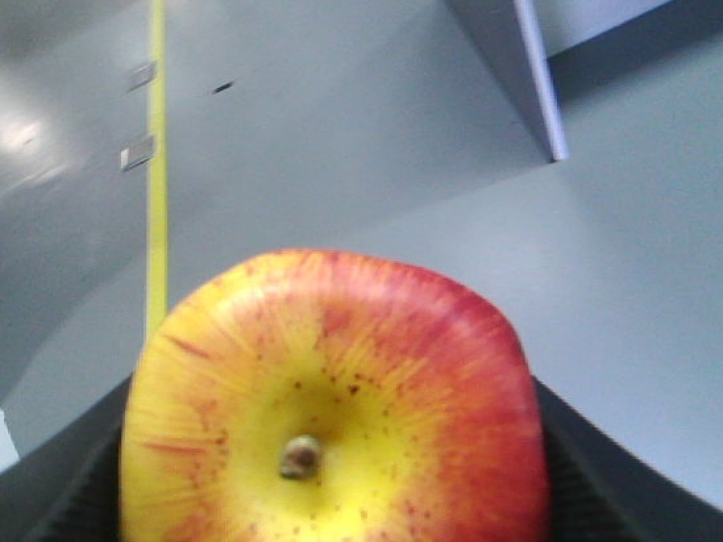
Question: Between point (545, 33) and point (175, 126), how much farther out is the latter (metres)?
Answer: 0.58 meters

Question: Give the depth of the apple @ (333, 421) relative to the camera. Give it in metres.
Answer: 0.09 meters

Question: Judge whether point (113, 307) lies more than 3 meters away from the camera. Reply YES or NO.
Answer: NO

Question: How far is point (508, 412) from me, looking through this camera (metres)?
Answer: 0.09 meters

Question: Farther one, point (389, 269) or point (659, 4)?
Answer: point (659, 4)

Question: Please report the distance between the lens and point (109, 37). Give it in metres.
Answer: 2.68 meters

